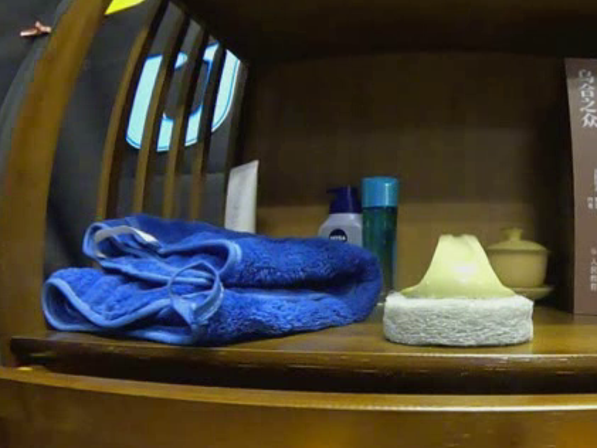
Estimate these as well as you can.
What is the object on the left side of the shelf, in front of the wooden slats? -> A folded blue towel.
In three-dimensional space, how far apart are the point at (x=434, y=57) and the small lidded pot at (x=518, y=262)? No need to be exact. -> about 33 centimeters
Report the depth value at the small lidded pot at (x=518, y=262). No need to be exact. -> about 39 centimeters
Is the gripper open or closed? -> No gripper is visible.
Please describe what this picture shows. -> A wooden shelf holds a folded blue towel, a brush-like item with a pale yellow handle and a white fuzzy base, several bottles and tubes, a small lidded pot, and a brown item with vertical writing.
